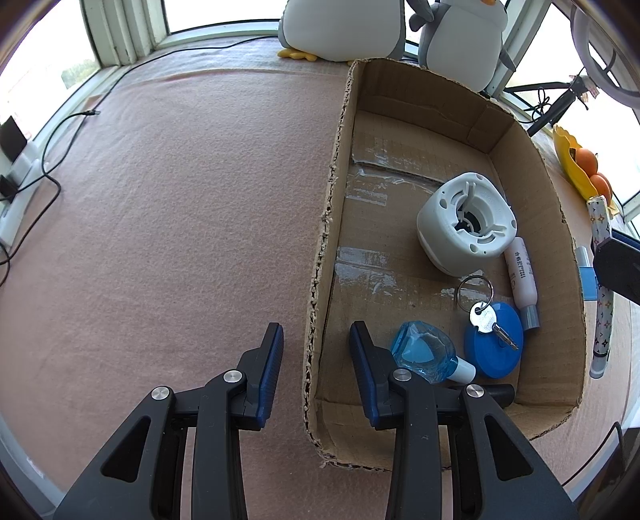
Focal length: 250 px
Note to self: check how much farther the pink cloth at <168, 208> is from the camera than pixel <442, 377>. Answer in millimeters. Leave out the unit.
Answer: 43
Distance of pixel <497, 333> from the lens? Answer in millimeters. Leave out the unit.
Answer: 117
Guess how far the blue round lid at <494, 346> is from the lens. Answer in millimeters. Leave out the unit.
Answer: 117
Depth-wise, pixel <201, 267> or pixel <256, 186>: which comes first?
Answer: pixel <201, 267>
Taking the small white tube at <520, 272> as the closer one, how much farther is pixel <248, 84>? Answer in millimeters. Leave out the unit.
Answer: 82
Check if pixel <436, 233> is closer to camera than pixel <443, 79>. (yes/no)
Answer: Yes
